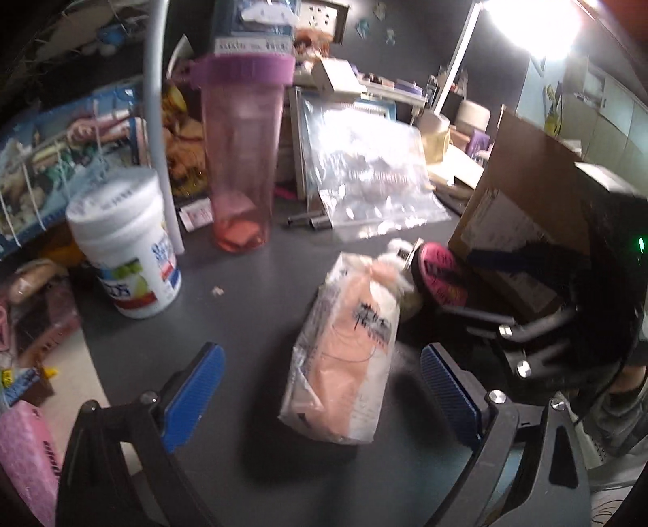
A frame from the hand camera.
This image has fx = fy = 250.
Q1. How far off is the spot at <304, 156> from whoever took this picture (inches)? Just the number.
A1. 9.6

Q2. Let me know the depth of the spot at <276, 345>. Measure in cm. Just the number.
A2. 16.1

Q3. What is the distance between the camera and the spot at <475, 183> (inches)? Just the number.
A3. 14.5

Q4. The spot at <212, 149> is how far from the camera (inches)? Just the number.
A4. 5.9

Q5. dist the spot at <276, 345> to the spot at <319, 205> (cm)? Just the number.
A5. 15.9

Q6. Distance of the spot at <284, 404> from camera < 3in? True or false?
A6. False.

